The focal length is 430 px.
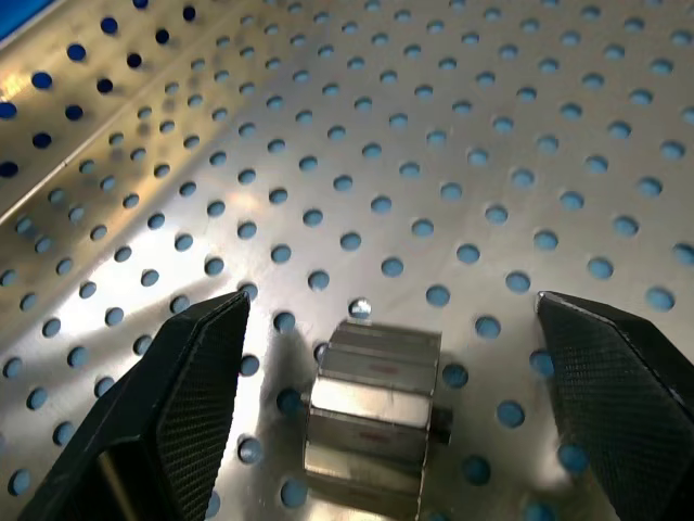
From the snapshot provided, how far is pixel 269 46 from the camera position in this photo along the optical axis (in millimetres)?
166

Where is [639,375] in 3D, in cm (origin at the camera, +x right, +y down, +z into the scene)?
(4.6, 1.7, 6.5)

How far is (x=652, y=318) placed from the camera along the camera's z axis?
10.3 centimetres

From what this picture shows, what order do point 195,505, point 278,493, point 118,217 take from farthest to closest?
point 118,217
point 278,493
point 195,505

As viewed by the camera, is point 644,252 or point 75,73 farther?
point 75,73

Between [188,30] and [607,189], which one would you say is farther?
[188,30]

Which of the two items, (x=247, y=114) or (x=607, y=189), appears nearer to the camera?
(x=607, y=189)

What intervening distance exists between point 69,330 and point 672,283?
167 millimetres

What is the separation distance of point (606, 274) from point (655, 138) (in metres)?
0.05

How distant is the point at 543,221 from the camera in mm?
118

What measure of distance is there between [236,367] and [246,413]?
2.4 cm

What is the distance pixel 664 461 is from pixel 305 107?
134 mm

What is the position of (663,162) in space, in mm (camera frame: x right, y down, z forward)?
(91, -28, 121)

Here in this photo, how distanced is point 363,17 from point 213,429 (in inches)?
6.11

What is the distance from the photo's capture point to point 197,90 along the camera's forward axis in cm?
16.2

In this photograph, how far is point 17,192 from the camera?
0.502 feet

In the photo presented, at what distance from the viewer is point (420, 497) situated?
8.5 cm

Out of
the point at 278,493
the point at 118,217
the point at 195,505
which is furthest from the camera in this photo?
the point at 118,217

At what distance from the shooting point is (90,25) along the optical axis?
0.544 feet

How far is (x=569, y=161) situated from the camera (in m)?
0.12

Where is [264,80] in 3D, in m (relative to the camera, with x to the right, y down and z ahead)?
(-0.029, -0.067, 0.159)

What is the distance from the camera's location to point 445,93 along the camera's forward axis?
0.470 feet
